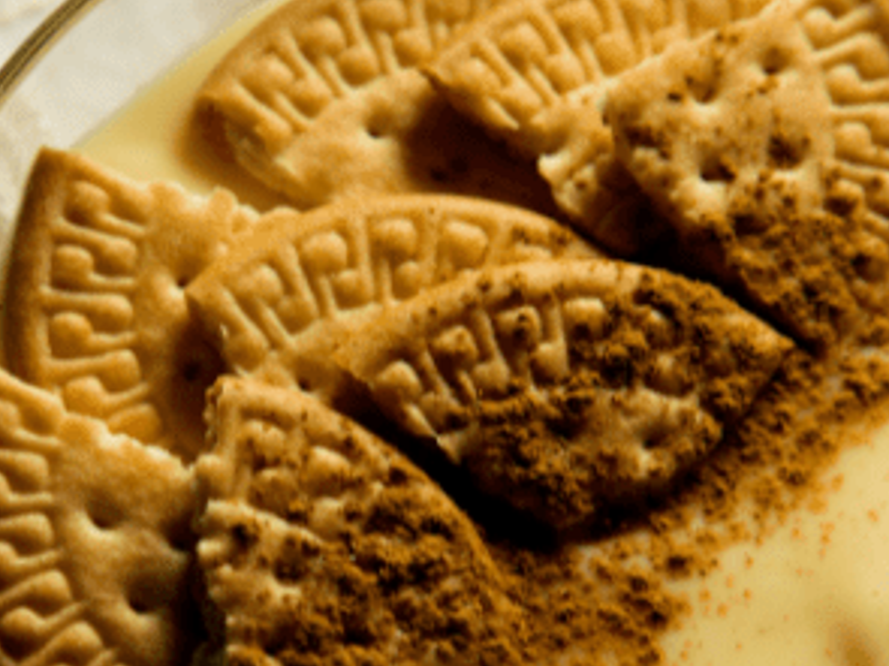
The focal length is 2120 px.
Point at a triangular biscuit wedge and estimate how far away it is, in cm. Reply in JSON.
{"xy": [571, 381], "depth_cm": 22.2}
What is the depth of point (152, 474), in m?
0.228
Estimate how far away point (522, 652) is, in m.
0.221
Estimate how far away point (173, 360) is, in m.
0.236
